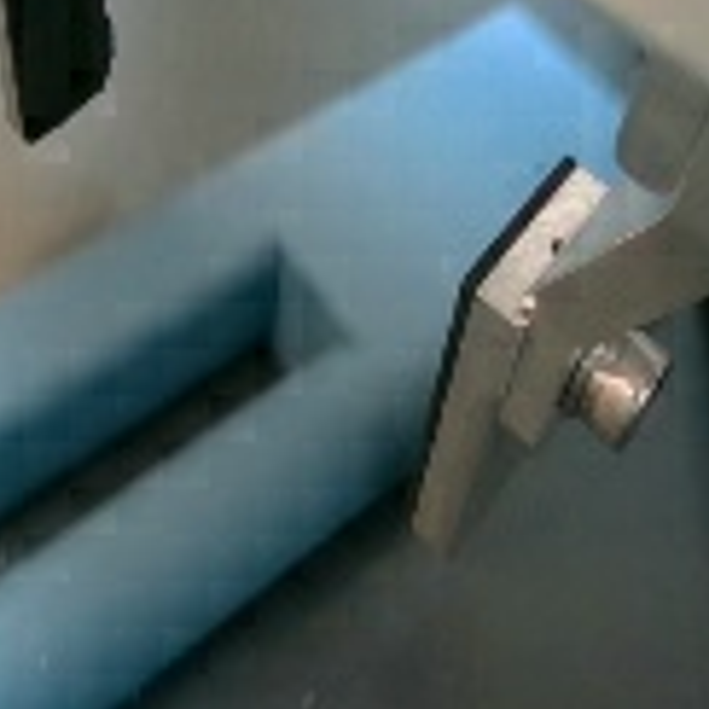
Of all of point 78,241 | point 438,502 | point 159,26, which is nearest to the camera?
point 438,502

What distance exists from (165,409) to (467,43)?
8.4 centimetres

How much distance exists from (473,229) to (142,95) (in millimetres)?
78

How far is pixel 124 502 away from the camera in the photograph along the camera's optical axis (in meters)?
0.126

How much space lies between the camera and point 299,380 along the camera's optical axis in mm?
142

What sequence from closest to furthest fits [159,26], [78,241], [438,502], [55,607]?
[55,607] < [438,502] < [78,241] < [159,26]

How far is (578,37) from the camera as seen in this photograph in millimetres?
233

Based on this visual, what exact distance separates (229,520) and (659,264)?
0.060 m

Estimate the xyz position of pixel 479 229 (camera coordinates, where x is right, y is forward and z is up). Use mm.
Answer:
(21, 164, 16)

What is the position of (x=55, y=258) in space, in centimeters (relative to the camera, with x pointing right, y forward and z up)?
(-5.7, 16.9, 1.4)

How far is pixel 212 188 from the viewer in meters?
0.157

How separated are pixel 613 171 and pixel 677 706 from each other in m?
0.073

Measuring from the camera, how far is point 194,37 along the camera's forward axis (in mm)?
209

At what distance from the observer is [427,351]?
148mm

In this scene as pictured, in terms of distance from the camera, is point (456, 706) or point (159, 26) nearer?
point (456, 706)

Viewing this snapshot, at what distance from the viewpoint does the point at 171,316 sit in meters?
0.143

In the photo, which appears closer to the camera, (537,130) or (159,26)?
(537,130)

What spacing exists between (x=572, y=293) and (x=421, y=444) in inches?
1.64

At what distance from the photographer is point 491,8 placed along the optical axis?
0.233 metres

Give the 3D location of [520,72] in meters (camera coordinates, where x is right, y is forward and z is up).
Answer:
(0.031, 0.188, 0.041)

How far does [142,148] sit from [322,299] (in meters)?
0.060

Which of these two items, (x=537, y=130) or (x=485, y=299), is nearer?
(x=485, y=299)

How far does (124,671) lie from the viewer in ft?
0.391
